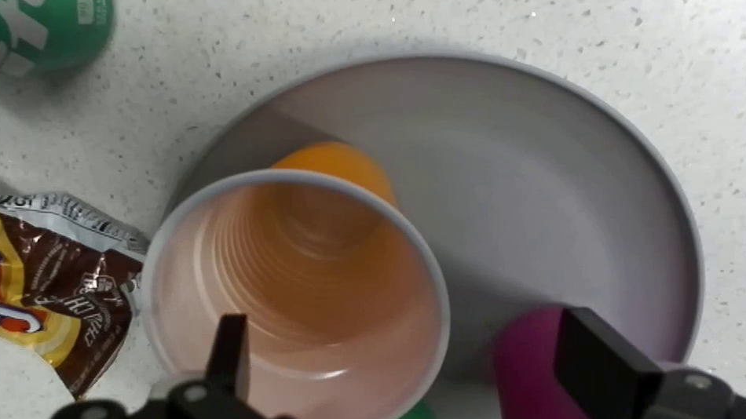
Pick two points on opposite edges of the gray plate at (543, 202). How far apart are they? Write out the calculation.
Real size ~ 22.2 cm
Edge pixels: (285, 90), (691, 344)
Size in pixels = sqrt((691 - 285)**2 + (344 - 90)**2) = 479 px
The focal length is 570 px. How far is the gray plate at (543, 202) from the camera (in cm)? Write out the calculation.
Distance = focal length * real size / size in pixels = 570 * 22.2 / 479 = 26.4 cm
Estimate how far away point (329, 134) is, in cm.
26.0
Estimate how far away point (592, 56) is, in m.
0.23
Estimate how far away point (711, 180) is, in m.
0.25
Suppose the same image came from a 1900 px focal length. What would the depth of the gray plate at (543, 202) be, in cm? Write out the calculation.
Distance = focal length * real size / size in pixels = 1900 * 22.2 / 479 = 88.1 cm
